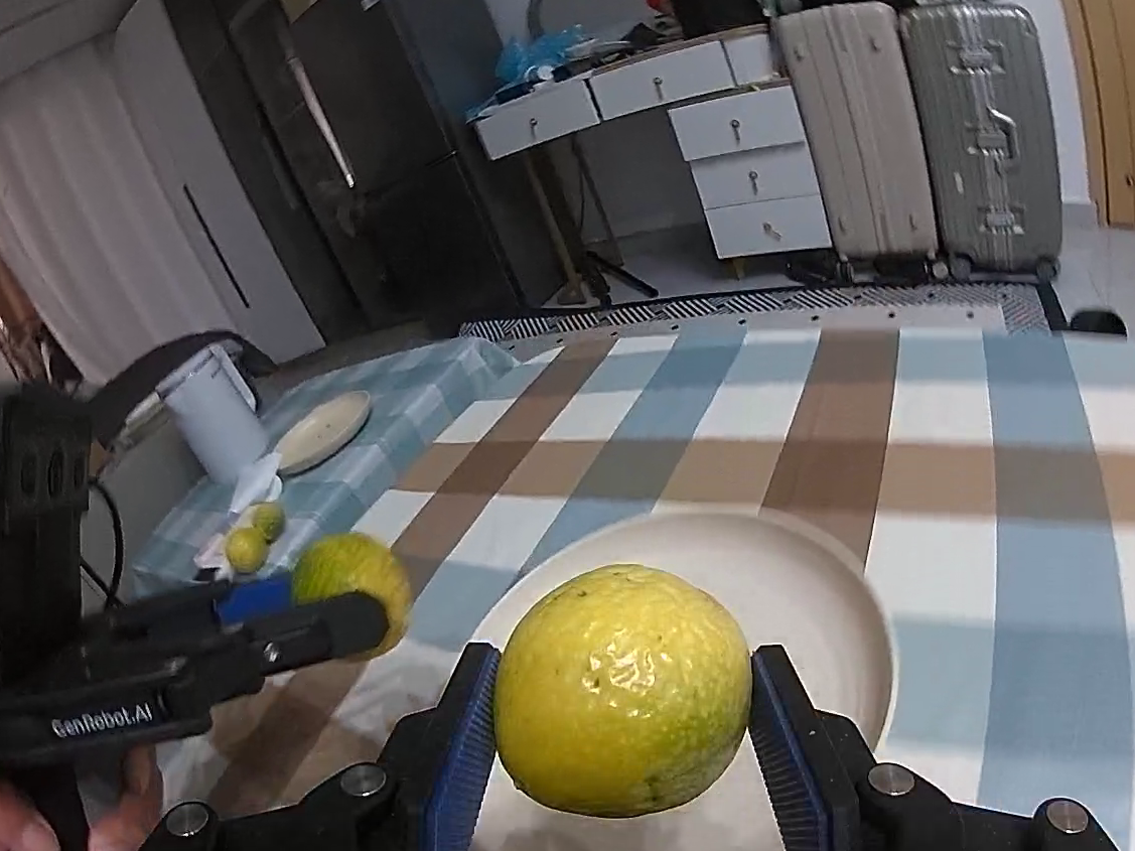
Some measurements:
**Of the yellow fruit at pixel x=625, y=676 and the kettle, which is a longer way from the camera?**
the kettle

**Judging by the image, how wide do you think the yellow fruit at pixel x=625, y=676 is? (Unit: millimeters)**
approx. 45 millimeters

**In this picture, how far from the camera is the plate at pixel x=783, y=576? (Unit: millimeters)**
approx. 281 millimeters

